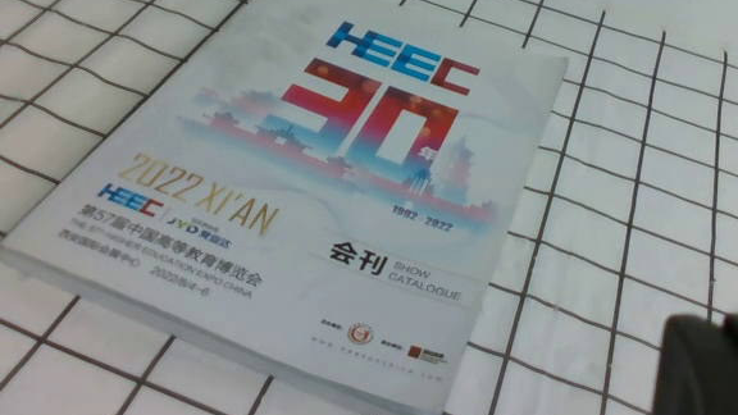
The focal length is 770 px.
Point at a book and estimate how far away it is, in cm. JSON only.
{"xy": [300, 208], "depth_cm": 40.6}
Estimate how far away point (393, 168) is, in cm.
44.0
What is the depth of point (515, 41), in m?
0.57
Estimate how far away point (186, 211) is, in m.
0.39
